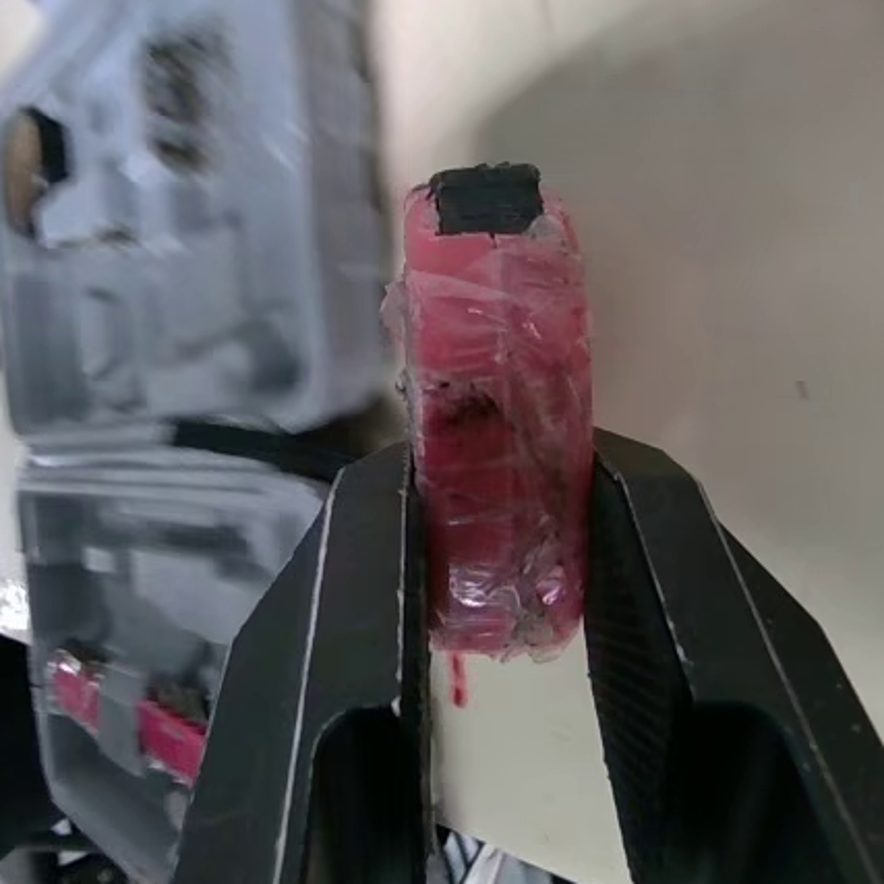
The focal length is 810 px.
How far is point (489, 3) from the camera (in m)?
0.133
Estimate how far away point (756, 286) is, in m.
0.107
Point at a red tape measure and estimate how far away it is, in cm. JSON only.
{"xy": [495, 332], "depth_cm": 7.7}
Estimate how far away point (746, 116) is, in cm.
10.6
